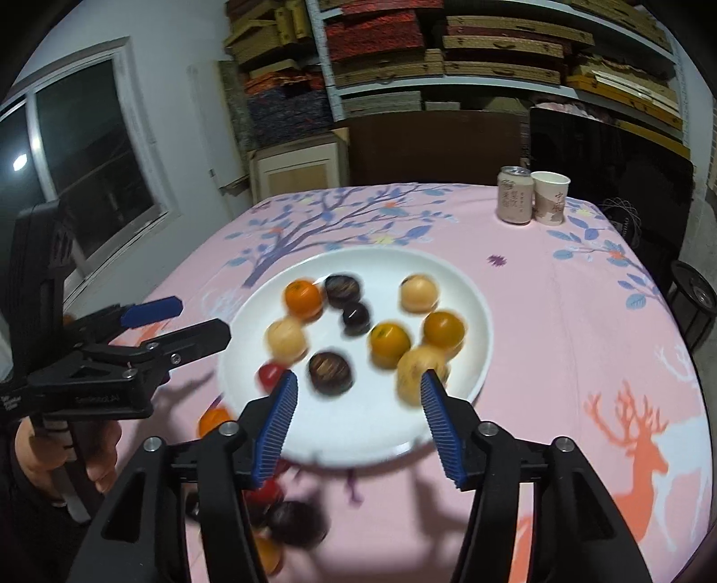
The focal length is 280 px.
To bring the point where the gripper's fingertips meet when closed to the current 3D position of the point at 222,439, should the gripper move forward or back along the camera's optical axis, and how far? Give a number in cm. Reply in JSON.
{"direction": "back", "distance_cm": 5.9}

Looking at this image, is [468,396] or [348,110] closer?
[468,396]

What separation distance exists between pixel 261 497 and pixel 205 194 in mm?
1583

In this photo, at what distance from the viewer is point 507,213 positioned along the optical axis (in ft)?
1.314

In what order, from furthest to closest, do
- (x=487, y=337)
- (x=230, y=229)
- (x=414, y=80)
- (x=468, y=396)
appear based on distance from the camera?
(x=414, y=80)
(x=230, y=229)
(x=487, y=337)
(x=468, y=396)

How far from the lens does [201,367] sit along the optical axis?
0.926 ft

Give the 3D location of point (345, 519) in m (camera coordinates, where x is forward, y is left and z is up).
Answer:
(0.153, 0.010, -0.151)

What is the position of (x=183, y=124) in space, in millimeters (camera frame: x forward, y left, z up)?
(1004, 942, 964)

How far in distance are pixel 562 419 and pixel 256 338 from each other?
30.7 cm

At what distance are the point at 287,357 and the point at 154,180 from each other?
4.754 feet

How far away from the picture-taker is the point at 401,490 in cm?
16.4

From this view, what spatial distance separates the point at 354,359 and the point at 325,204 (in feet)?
1.448

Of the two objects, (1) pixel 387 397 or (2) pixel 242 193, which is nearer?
(1) pixel 387 397

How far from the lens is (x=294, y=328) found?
25.2 centimetres

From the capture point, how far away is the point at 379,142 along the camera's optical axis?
1.155m

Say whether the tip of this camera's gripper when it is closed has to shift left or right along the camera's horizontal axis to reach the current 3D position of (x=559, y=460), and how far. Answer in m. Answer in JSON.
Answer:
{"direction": "right", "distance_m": 0.059}

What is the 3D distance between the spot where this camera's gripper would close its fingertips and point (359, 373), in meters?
0.114

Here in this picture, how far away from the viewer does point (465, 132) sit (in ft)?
3.247

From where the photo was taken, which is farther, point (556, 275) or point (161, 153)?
point (161, 153)

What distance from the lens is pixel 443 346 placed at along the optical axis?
215 millimetres

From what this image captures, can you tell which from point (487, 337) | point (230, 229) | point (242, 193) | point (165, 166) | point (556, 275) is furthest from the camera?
point (242, 193)

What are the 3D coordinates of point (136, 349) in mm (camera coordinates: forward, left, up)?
(98, 105, -20)

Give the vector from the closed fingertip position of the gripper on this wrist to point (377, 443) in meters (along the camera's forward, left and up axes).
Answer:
(0.051, -0.011, -0.062)

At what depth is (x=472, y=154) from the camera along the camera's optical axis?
3.400 ft

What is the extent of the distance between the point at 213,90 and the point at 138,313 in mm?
1671

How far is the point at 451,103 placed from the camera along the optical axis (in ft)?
3.181

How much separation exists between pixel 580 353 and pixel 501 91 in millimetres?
1284
